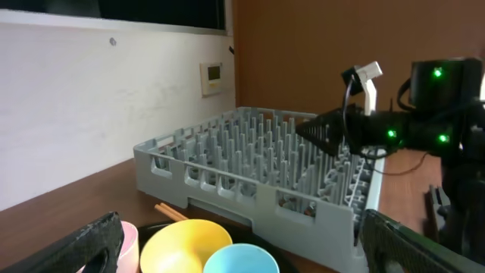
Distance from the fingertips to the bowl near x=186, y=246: 32 cm.
